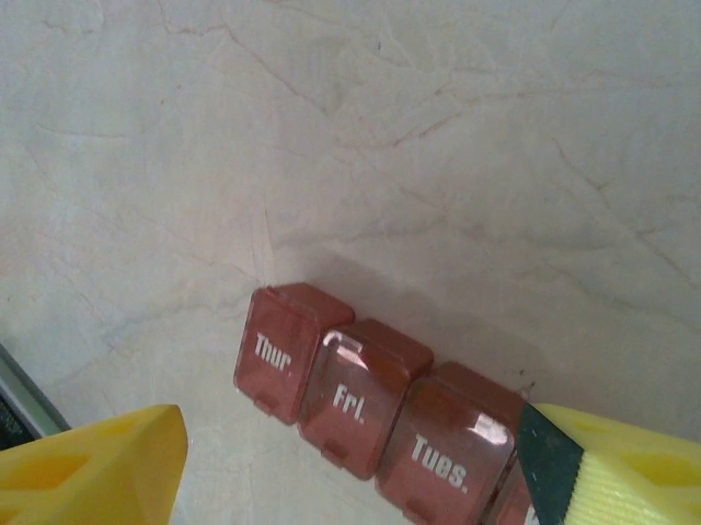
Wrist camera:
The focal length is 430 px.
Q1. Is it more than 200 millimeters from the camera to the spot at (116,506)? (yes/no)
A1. no

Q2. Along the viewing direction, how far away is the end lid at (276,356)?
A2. 132 millimeters

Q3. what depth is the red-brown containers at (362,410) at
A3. 118 millimeters

